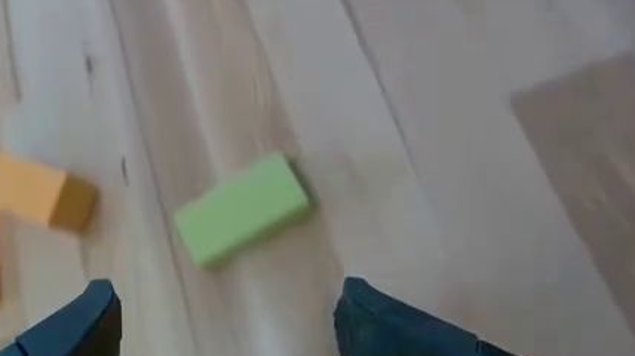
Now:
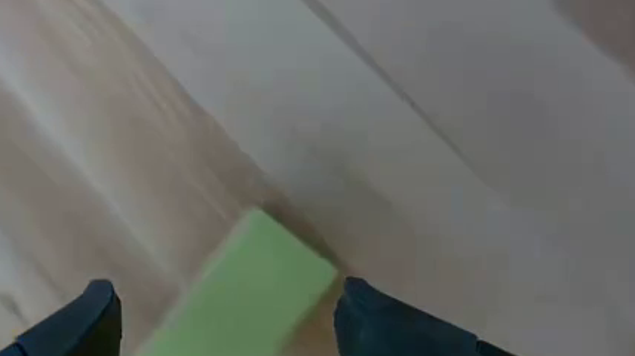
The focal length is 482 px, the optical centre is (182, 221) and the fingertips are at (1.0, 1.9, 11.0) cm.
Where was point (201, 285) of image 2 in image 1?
[228, 185]
